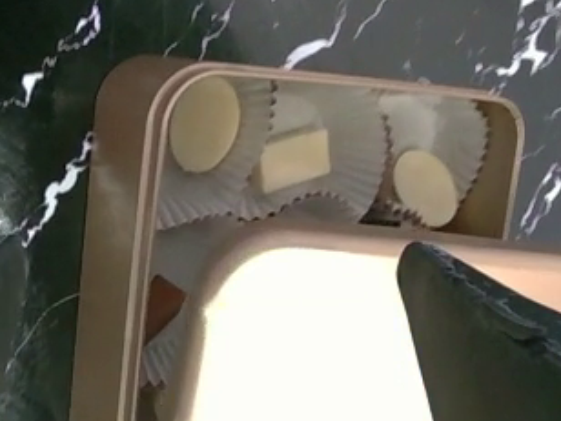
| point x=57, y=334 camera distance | 289 mm. |
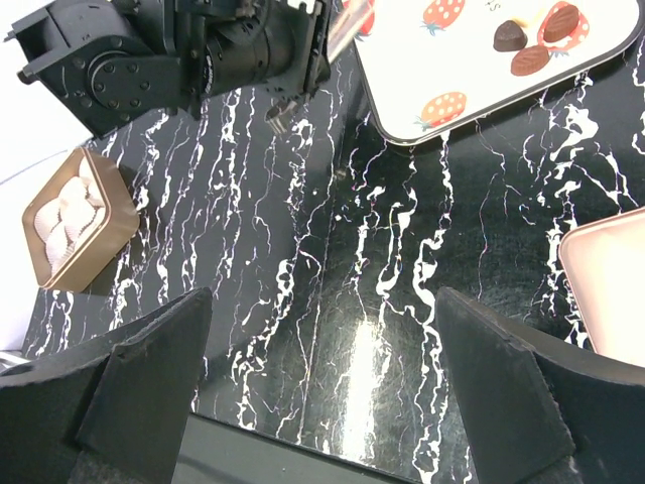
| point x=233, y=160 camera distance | 569 mm. |
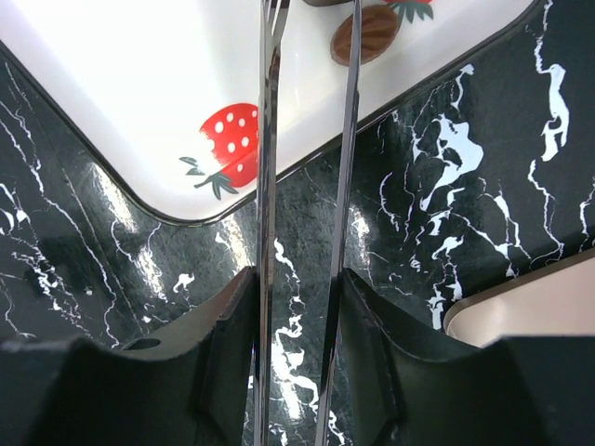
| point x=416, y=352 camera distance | 63 mm. |
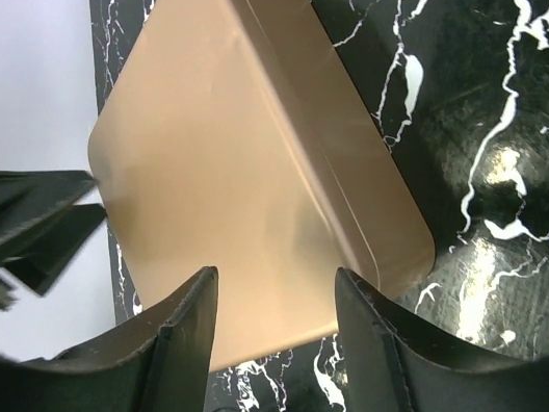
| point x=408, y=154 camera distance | 196 mm. |
